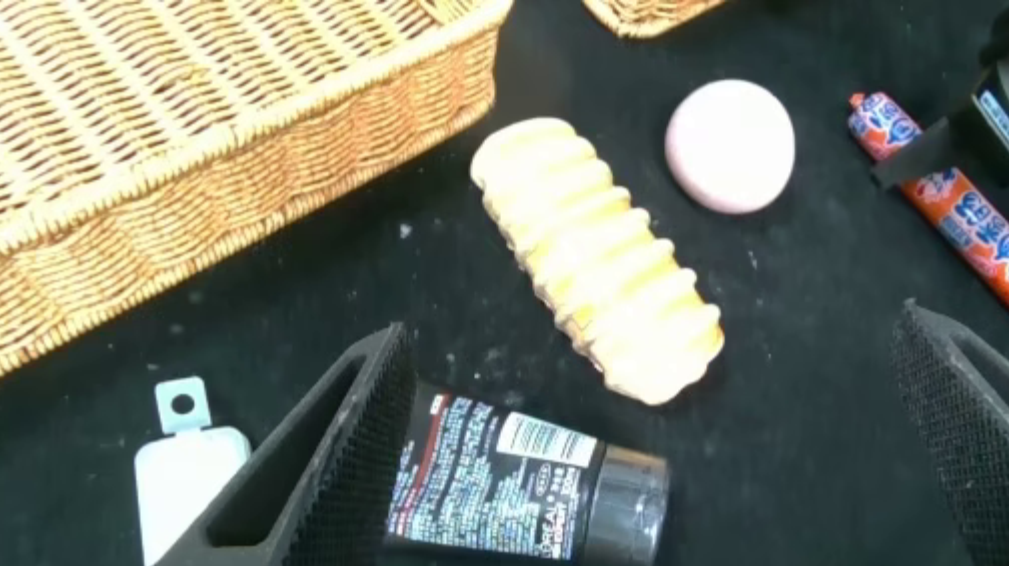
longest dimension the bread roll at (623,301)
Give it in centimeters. I'd put the bread roll at (623,301) at 14.5cm.
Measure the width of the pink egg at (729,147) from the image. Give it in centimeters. It measures about 6.6cm.
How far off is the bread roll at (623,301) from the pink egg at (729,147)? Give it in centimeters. Around 10.7cm.
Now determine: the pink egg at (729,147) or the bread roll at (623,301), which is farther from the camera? It would be the pink egg.
